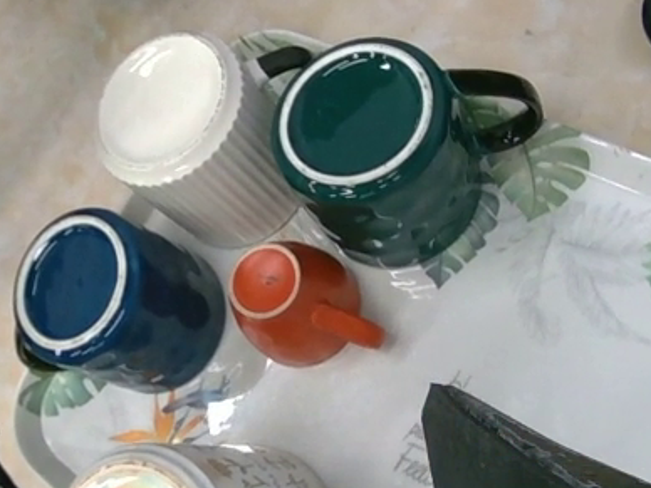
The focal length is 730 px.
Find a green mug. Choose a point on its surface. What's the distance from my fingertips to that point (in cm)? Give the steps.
Where the fingertips would meet: at (207, 400), depth ≈ 14.9 cm
Green mug: at (381, 143), depth ≈ 30.9 cm
Forward = object depth − fingertip depth = 30.9 − 14.9 = 16.0 cm
Right of the fingertips ≈ 7.0 cm
Down from the fingertips ≈ -8.7 cm
Total distance = √(forward² + right² + down²) = √(16.0² + 7.0² + (-8.7)²) = 19.5 cm
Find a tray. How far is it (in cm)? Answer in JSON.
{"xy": [614, 312], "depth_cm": 33.3}
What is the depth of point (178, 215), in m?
0.386
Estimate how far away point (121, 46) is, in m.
0.512
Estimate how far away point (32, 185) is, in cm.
51.5
